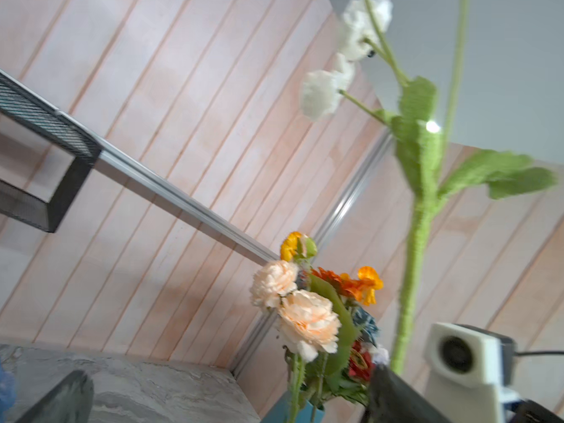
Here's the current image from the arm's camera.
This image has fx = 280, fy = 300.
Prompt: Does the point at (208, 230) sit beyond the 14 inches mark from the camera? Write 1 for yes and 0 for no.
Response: 1

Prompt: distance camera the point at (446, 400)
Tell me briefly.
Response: Roughly 8.3 inches from the viewpoint.

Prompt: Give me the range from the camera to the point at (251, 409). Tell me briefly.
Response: 31.1 inches.

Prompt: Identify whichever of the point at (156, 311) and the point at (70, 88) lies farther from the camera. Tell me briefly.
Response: That's the point at (156, 311).

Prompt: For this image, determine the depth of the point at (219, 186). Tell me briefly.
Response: Roughly 26.8 inches.

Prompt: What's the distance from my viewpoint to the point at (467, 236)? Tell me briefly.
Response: Maybe 32.2 inches.

